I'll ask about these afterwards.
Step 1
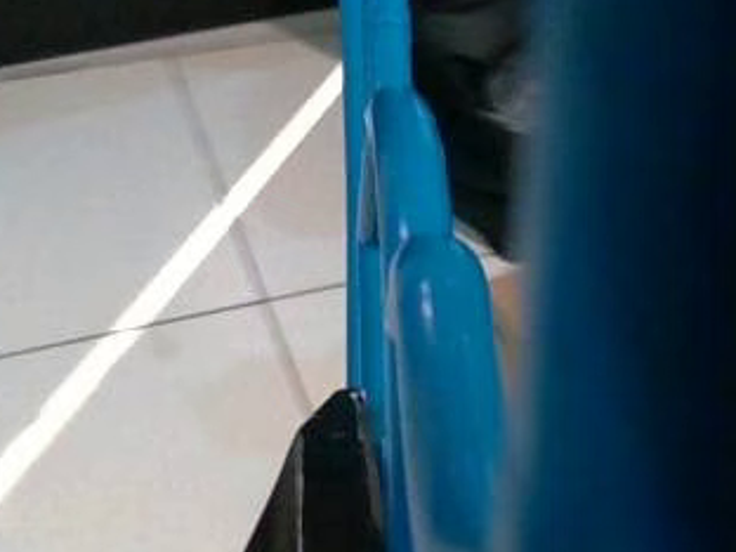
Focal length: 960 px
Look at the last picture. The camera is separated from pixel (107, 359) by 0.934 m.
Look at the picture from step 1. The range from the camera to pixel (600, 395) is 0.054 m.
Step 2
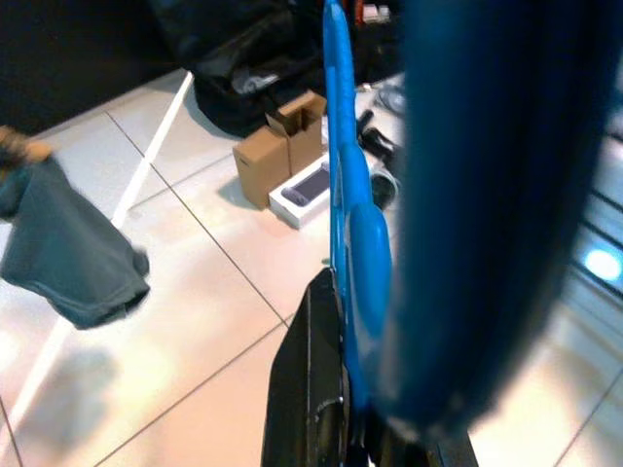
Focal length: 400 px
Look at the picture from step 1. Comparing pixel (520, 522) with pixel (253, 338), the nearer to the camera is pixel (520, 522).
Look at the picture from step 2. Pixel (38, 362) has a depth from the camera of 0.834 m.
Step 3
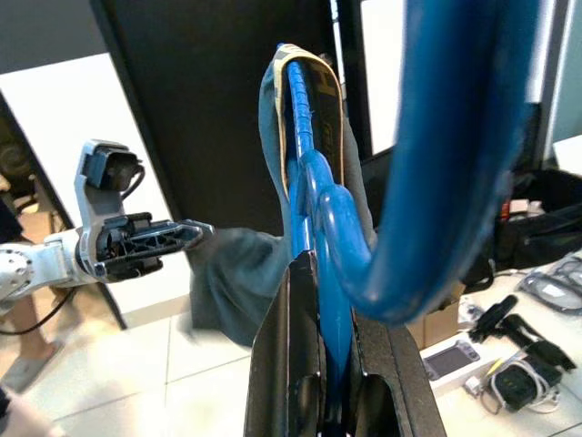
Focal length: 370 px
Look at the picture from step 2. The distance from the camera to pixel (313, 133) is 1.015 m.
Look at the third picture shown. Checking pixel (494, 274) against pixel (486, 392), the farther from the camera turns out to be pixel (494, 274).
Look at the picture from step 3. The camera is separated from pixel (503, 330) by 1.073 m.
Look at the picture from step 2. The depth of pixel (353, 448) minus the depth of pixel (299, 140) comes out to -0.921 m.
